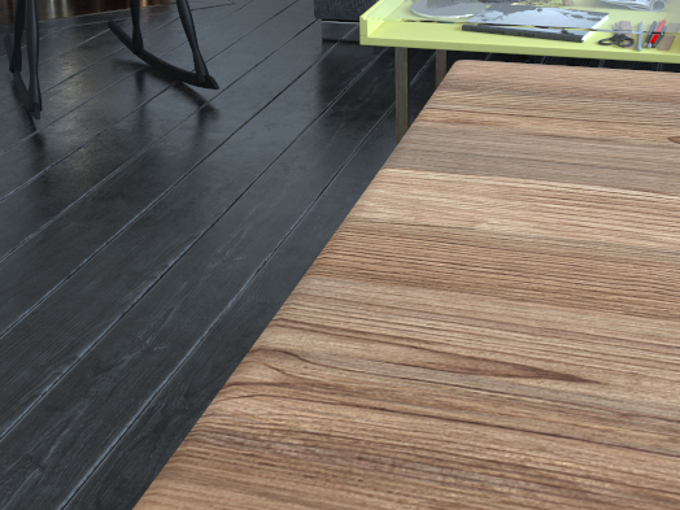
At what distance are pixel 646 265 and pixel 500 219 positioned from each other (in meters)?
0.10

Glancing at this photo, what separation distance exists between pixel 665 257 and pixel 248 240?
1767mm

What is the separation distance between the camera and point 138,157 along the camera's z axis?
2.84 m

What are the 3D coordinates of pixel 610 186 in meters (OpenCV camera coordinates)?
(0.18, -0.04, 0.75)

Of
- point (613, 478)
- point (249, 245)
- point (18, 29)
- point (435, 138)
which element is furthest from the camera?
point (18, 29)

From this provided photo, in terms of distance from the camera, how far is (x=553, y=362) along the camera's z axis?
1.85ft

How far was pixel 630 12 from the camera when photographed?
1013 centimetres

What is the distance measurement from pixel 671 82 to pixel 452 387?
19.5 inches

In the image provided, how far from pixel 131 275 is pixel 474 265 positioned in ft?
5.47

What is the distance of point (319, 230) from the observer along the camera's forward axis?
2.43 m

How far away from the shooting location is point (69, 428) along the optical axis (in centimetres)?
180

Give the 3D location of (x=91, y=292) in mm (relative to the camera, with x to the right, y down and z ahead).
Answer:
(-468, 69, 2194)

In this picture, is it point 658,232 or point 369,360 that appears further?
point 658,232

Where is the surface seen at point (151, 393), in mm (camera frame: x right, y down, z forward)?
(-300, 216, 1881)

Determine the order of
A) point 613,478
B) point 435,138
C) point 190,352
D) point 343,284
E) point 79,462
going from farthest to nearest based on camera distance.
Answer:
1. point 190,352
2. point 79,462
3. point 435,138
4. point 343,284
5. point 613,478

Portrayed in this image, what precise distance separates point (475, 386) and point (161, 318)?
1.60 metres

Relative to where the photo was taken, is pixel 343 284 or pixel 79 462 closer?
pixel 343 284

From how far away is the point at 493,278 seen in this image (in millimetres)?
641

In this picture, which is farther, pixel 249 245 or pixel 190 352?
pixel 249 245

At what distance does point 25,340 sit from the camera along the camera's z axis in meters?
2.04

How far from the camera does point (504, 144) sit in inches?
32.4

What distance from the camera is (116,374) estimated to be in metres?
1.93

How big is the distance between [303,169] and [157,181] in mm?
345
